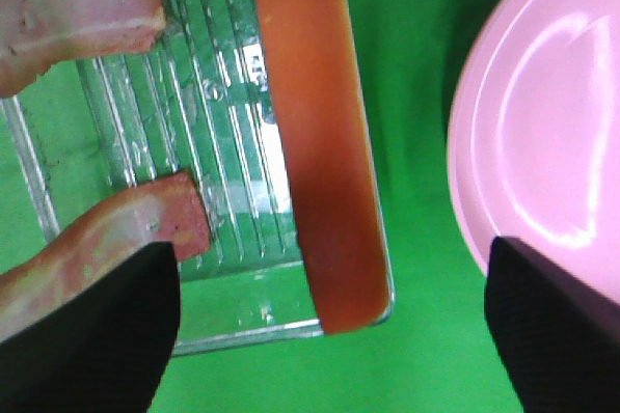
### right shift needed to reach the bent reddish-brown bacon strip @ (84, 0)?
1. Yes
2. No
2

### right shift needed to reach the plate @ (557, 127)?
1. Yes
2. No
1

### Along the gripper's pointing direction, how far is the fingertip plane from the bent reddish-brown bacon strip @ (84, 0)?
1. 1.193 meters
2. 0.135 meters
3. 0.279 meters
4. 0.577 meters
2

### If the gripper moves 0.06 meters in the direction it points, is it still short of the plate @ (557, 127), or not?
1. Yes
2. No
1

